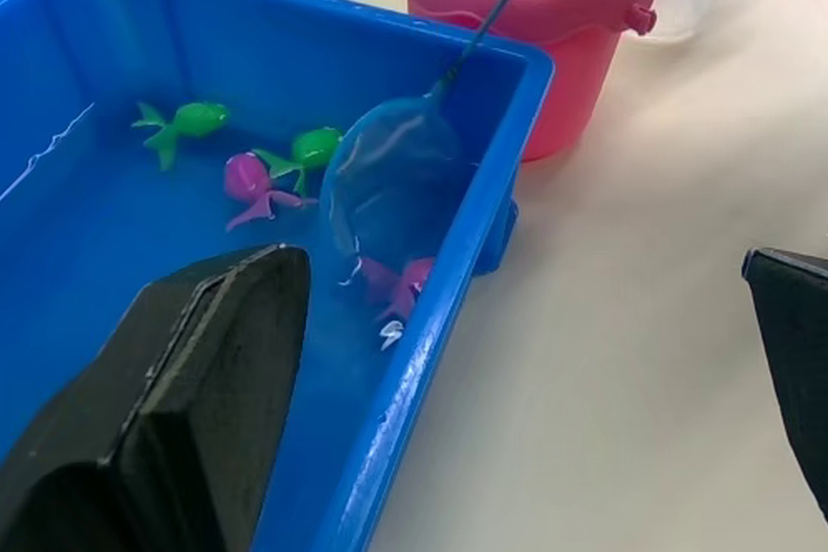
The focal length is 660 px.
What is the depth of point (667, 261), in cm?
29.6
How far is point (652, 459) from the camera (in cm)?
23.6
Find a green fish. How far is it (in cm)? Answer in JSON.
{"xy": [195, 118], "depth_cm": 27.6}
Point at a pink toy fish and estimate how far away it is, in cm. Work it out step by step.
Location: (246, 182)
Edge pixels: (253, 154), (270, 218)
Size in the image = √((270 - 253)² + (218 - 154)²) = 66 px
Actual size ≈ 2.7 cm
Distance from the camera = focal length × actual size / size in the image = 660 × 2.7 / 66 = 27.0 cm
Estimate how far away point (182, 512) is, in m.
0.062
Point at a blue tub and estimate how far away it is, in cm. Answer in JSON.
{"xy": [107, 24], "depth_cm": 26.8}
